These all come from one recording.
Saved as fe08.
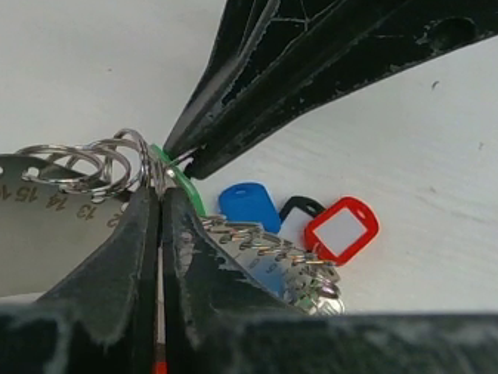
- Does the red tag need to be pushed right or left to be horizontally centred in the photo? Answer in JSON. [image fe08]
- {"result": "left"}
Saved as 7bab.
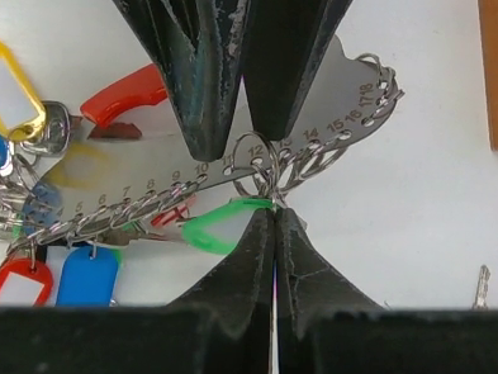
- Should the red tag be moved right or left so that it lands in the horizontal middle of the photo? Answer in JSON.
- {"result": "right"}
